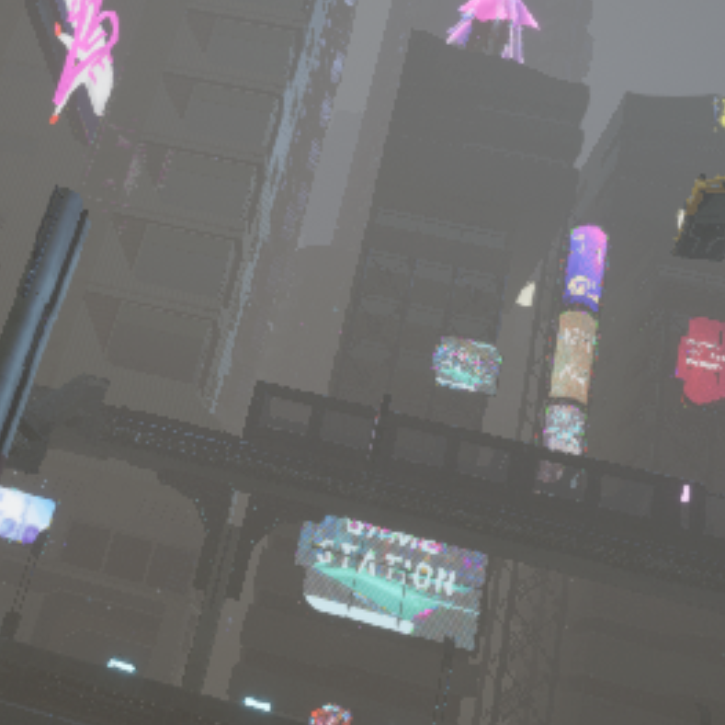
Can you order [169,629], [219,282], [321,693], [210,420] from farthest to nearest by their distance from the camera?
[219,282]
[210,420]
[169,629]
[321,693]

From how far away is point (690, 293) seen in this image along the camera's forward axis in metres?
53.7

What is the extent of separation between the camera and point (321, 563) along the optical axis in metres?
46.6

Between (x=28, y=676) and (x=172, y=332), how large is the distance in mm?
26178

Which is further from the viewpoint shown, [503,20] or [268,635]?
[503,20]

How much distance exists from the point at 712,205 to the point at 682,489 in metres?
14.9

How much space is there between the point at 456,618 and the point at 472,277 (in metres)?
20.2

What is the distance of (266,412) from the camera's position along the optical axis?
43929 mm

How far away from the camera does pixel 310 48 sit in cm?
7278

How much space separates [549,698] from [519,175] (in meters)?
30.0

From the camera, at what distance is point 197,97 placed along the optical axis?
62.2m

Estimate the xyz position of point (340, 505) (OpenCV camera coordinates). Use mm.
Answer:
(-1264, 6358, 40040)

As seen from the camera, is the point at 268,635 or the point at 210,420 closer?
the point at 268,635

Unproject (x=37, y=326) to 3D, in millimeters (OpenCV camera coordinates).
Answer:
(-9807, -1093, 25217)

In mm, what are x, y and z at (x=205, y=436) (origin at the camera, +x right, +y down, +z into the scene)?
(-7119, 3225, 38351)

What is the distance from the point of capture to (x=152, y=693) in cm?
3479

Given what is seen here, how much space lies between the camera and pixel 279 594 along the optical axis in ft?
156

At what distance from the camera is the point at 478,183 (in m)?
55.7

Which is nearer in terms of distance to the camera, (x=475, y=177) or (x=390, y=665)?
(x=390, y=665)

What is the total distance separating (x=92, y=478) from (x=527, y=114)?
3639 cm

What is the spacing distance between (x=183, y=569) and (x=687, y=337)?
3106 cm

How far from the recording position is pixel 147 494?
174ft

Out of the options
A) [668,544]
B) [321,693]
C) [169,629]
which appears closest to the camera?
[668,544]
